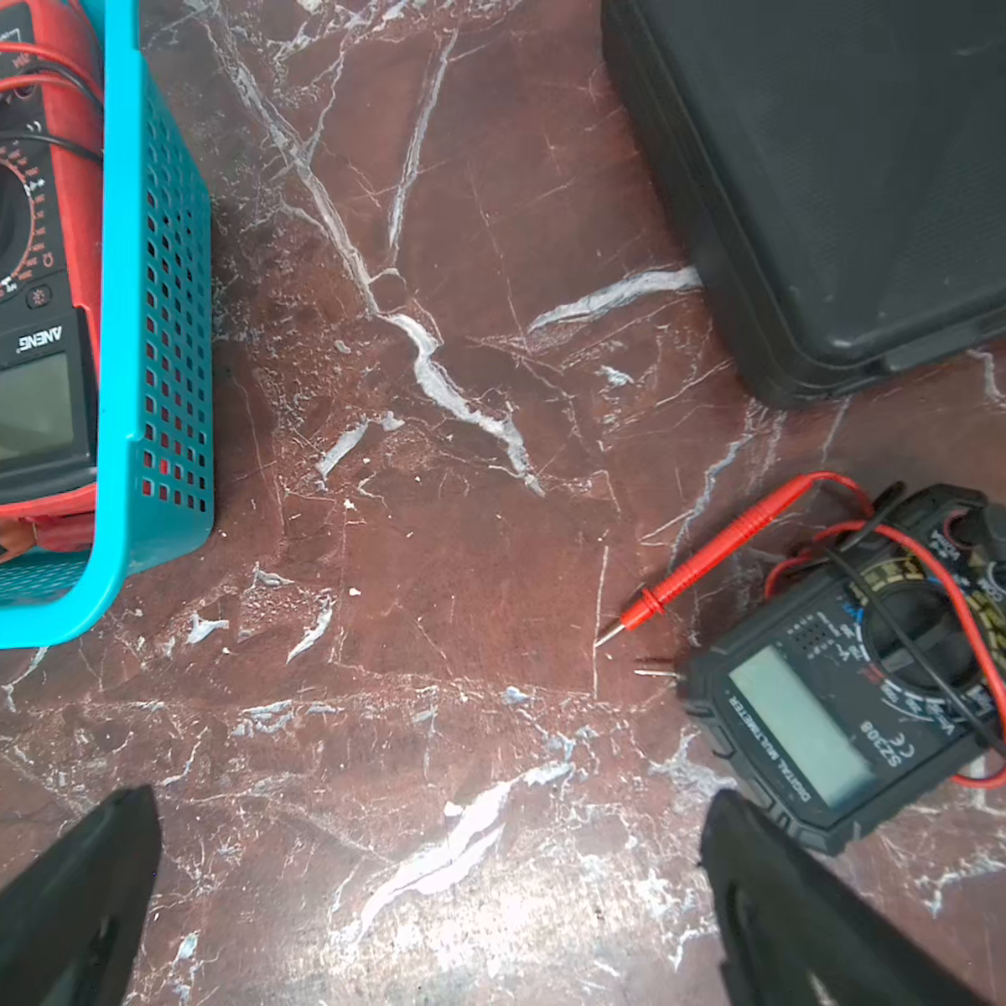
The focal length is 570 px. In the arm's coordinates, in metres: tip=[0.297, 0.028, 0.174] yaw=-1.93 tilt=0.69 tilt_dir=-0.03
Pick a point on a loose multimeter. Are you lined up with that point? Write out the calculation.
Loose multimeter: pixel (885, 672)
Where the gripper would land, going straight down: (515, 688)
Gap right in the image ≈ 0.123 m
Gap up in the image ≈ 0.015 m
Image right, in the arm's axes = (cos(yaw), sin(yaw)) = (cos(-1.93), sin(-1.93)) = (-0.352, -0.936)
Image up, in the arm's axes = (-sin(yaw), cos(yaw)) = (0.936, -0.352)
Move = gap right · image right + gap up · image up = 0.123 · (-0.352, -0.936) + 0.015 · (0.936, -0.352) = (-0.029, -0.120) m
Target = tip + move = (0.297, 0.028) + (-0.029, -0.120) = (0.268, -0.092) m
Distance to move = √((-0.029)² + (-0.120)²) = 0.123 m
Lined up (within 0.02 m)? 0.123 ≥ 0.02, so no
